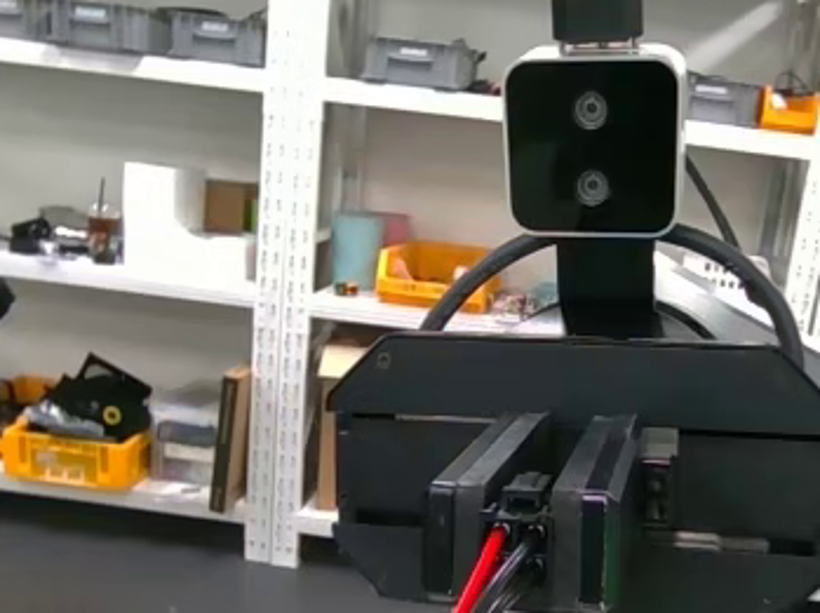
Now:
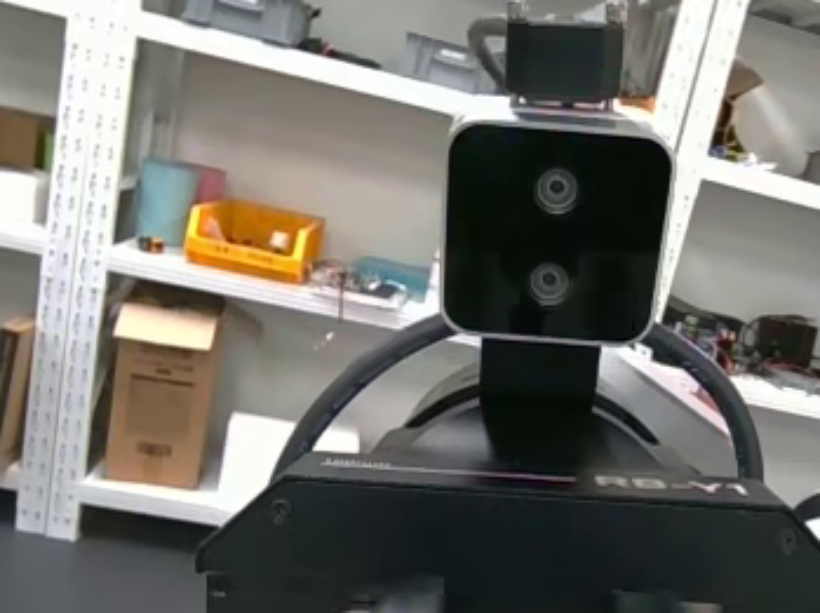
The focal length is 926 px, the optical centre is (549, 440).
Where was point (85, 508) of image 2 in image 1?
[303, 537]
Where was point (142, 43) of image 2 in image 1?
[328, 106]
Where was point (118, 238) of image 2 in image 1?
[318, 286]
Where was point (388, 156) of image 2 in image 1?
hidden
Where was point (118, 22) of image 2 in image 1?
[306, 90]
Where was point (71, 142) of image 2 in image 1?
[273, 203]
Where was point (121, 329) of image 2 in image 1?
[324, 369]
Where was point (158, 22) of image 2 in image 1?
[341, 85]
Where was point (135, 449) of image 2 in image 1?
hidden
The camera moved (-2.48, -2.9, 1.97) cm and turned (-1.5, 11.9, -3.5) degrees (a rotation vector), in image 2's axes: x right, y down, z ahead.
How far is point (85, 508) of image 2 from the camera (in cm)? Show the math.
Match in image 1: (303, 537)
Lens distortion: small
With the camera's turn undone = (303, 537) rotated by (1.5, -11.9, 3.5) degrees = (77, 497)
Shift in y = 497 - 508 = -11 px
Pixels from centre = 497 - 440 = 57 px
Depth = (focal length * move down - pixels from centre * move ahead) / shift = (926 * (-2.9) - 57 * 1.97) / (-11) = (-2685.4 - 112.29) / (-11) = -2797.69 / (-11) = 254.3 cm
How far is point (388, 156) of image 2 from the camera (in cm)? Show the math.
Match in image 1: hidden, so can't triangulate
Depth ≈ 265.5 cm
